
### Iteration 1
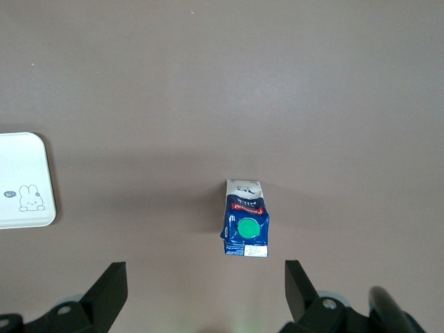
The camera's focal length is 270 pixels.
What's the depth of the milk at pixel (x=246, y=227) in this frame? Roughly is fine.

around 17 inches


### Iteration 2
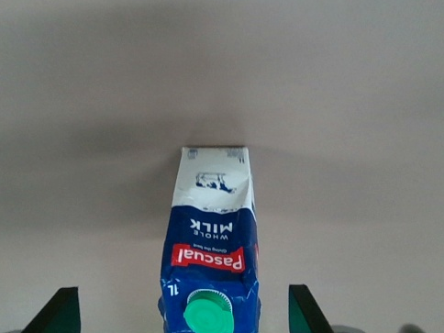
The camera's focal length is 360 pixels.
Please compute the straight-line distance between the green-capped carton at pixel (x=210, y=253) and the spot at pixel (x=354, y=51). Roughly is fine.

around 10 inches

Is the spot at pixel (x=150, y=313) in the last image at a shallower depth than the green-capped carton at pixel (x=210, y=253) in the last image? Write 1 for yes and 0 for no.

0

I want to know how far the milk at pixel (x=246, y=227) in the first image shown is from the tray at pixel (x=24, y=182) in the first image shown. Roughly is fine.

around 21 inches

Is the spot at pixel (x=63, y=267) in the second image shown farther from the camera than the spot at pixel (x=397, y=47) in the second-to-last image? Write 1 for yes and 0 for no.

0

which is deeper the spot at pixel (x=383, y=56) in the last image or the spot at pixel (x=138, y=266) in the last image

the spot at pixel (x=138, y=266) in the last image

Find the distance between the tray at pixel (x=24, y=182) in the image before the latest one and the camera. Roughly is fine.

around 24 inches

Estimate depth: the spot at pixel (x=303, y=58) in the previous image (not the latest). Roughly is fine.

around 23 inches

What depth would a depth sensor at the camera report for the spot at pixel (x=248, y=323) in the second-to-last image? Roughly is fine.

around 27 inches

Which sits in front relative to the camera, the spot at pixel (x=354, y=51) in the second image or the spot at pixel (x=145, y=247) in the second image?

the spot at pixel (x=354, y=51) in the second image

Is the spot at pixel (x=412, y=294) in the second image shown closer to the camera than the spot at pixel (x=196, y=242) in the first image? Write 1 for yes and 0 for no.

1

